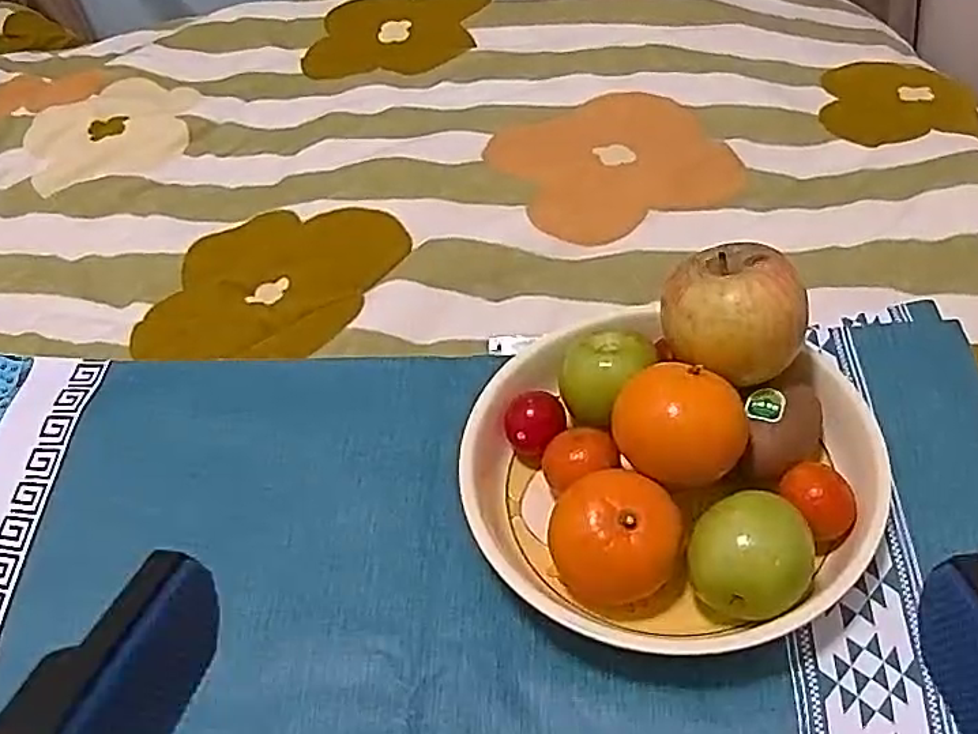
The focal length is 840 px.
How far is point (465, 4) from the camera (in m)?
1.22
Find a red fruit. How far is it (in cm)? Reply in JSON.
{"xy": [534, 420], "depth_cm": 40.2}
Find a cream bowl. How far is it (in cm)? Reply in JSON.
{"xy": [485, 486], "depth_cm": 38.3}
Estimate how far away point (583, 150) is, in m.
0.95
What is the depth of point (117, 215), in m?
0.93
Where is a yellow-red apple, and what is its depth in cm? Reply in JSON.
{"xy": [733, 309], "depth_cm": 37.5}
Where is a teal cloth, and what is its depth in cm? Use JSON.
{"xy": [316, 704], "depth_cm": 33.0}
